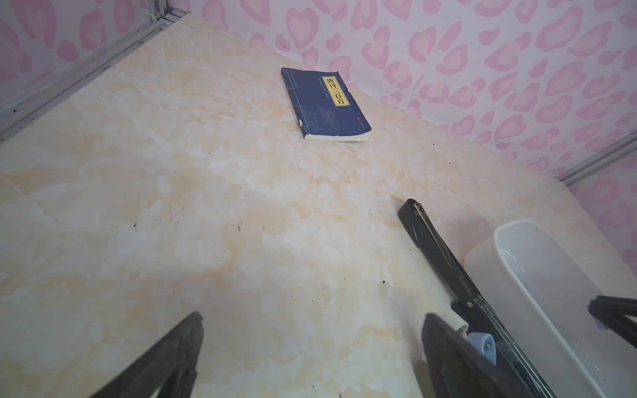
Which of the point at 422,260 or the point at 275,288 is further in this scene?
the point at 422,260

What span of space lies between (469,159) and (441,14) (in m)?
0.303

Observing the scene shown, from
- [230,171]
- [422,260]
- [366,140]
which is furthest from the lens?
[366,140]

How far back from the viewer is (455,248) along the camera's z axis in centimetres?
35.3

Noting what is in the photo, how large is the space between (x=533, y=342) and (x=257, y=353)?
0.997 feet

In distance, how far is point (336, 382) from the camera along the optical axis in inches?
7.87

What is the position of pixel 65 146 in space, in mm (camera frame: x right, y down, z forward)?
(-254, -50, 230)

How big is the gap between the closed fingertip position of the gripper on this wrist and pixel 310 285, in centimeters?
15.0

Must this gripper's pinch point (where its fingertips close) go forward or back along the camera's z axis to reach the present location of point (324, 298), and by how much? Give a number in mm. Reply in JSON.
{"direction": "forward", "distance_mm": 143}

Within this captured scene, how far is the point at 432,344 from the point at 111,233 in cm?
25.7

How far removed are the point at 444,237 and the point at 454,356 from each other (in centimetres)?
33.1

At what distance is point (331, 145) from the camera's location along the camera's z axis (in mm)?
385

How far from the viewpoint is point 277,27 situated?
0.498m

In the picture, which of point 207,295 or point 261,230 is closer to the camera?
point 207,295

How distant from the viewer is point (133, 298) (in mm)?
183

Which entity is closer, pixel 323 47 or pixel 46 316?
pixel 46 316

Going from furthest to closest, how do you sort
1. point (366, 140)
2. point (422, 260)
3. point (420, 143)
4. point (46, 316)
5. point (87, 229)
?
1. point (420, 143)
2. point (366, 140)
3. point (422, 260)
4. point (87, 229)
5. point (46, 316)

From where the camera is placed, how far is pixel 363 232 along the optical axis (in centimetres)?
30.5

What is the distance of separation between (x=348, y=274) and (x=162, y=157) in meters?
0.254

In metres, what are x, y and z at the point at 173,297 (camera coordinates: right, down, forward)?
(-0.118, 0.080, 0.193)

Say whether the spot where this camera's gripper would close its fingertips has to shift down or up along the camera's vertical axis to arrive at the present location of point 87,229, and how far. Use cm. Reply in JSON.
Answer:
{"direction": "up", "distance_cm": 2.5}

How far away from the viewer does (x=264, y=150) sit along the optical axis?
325 mm

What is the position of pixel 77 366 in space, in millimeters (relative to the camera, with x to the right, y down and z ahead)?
(-160, 108, 152)

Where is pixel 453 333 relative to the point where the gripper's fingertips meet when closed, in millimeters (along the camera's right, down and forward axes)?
(50, -7, -17)

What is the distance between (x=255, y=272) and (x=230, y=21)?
20.99 inches

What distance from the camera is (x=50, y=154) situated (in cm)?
22.1

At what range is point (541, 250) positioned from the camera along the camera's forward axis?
14.28 inches
